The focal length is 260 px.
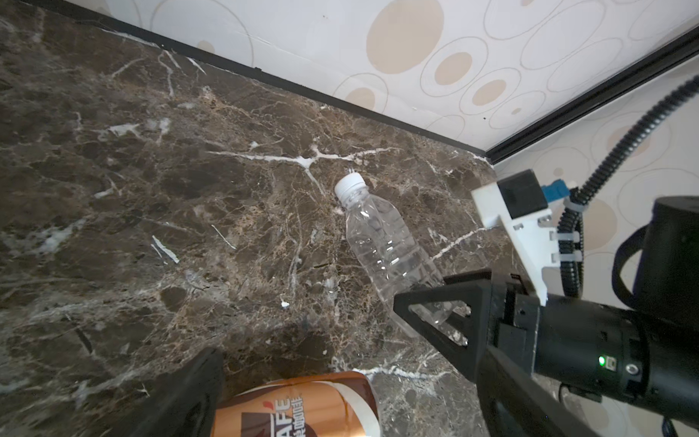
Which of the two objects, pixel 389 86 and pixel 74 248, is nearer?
pixel 74 248

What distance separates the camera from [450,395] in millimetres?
305

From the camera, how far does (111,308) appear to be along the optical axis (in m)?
0.169

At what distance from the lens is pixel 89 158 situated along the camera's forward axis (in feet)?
0.619

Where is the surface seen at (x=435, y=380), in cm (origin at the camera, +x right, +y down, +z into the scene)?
(10.1, 17.7, 30.1)

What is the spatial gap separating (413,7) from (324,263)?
304 mm

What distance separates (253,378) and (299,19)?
34.7 centimetres

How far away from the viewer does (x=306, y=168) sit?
0.977ft

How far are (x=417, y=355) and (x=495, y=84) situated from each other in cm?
43.9

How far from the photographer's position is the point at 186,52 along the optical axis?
0.270 meters

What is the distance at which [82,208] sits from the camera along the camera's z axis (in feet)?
0.582

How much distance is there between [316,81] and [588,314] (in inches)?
14.86

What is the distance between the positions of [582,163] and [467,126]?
0.244m

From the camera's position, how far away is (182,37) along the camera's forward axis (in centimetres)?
28.3

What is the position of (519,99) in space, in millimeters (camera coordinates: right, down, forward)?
(332, -218, 500)

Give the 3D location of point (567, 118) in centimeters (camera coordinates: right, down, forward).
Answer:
(45.6, -19.5, 53.6)

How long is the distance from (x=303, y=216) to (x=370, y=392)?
0.529 ft

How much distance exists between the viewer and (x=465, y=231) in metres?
0.442

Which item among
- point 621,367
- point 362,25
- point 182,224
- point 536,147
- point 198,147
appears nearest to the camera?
point 621,367

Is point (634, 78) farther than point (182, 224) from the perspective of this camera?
Yes

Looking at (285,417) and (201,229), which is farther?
(201,229)

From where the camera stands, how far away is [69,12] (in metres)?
0.217

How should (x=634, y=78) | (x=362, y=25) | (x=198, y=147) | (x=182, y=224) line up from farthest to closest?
(x=634, y=78), (x=362, y=25), (x=198, y=147), (x=182, y=224)
